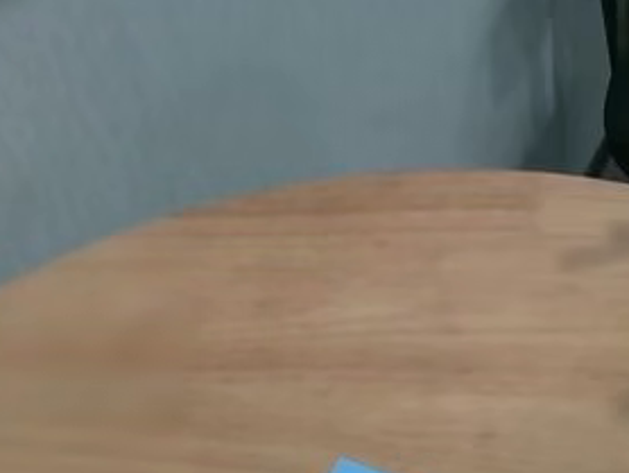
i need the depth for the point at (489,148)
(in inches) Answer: The point at (489,148) sits about 47.9 in away.
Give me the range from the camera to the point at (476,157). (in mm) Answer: It's 1172 mm away.
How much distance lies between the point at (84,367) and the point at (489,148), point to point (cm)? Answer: 89.0 cm or so.
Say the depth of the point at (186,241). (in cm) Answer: That's 48.0 cm.
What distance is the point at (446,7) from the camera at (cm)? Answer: Estimated at 101.4 cm.
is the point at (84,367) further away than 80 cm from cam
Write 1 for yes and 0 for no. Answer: 0
